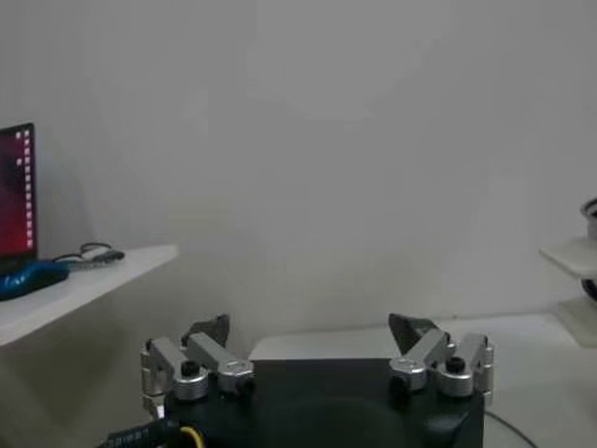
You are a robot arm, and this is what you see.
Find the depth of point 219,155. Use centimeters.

73.0 centimeters.

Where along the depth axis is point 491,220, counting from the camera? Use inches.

25.9 inches.

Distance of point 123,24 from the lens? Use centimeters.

73.1 centimeters.

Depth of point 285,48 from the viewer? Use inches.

26.7 inches.

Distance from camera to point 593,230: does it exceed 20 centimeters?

Yep.

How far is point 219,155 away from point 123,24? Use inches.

11.9 inches.

